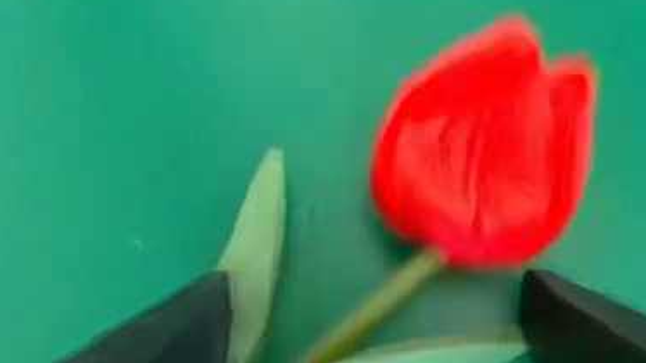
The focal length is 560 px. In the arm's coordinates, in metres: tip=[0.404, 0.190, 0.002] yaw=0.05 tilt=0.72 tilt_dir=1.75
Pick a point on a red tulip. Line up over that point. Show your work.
Red tulip: at (487, 140)
Spot straight below the gripper: (380, 300)
Gap right in the picture ≈ 0.022 m
Gap up in the picture ≈ 0.029 m
Picture right, in the arm's axes = (cos(yaw), sin(yaw)) = (cos(0.05), sin(0.05)) = (0.999, 0.050)
Picture up, in the arm's axes = (-sin(yaw), cos(yaw)) = (-0.050, 0.999)
Move = gap right × picture right + gap up × picture up = 0.022 × (0.999, 0.050) + 0.029 × (-0.050, 0.999) = (0.021, 0.030) m
New position = tip + move = (0.404, 0.190) + (0.021, 0.030) = (0.425, 0.220) m
Distance to move = √(0.021² + 0.030²) = 0.037 m
Already lined up (within 0.02 m)? 0.037 ≥ 0.02, so no
